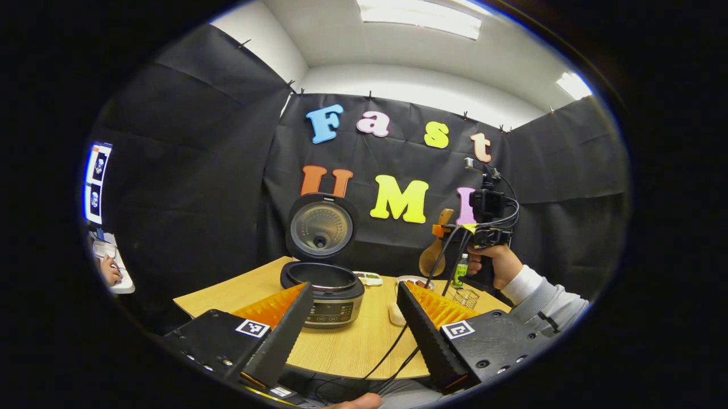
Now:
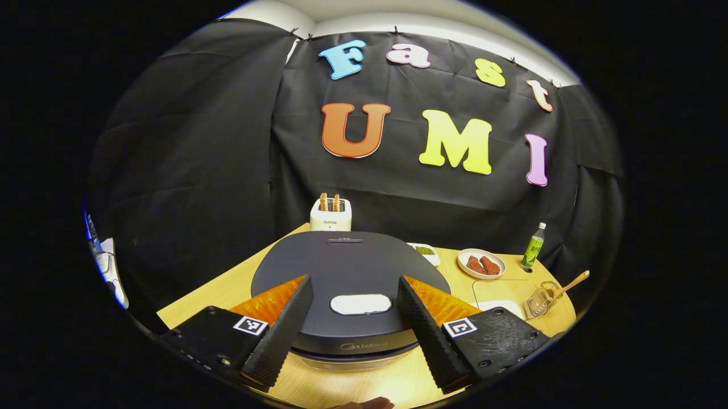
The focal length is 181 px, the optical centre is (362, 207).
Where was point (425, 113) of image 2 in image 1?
[377, 178]
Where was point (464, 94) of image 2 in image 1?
[410, 159]
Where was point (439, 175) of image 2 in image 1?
[385, 225]
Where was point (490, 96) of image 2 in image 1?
[432, 158]
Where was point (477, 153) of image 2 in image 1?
[414, 208]
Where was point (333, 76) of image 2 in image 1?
[314, 140]
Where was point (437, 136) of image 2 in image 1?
[384, 196]
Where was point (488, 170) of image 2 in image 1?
[422, 220]
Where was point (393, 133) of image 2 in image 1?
[353, 193]
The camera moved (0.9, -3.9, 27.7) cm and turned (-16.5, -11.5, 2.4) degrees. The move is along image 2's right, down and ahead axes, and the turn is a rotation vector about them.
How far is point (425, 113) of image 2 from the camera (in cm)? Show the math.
Match in image 1: (377, 178)
Lens distortion: too large to triangulate
Estimated depth: about 62.6 cm
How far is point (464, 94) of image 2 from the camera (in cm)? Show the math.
Match in image 1: (410, 159)
Lens distortion: too large to triangulate
Estimated depth: about 56.0 cm
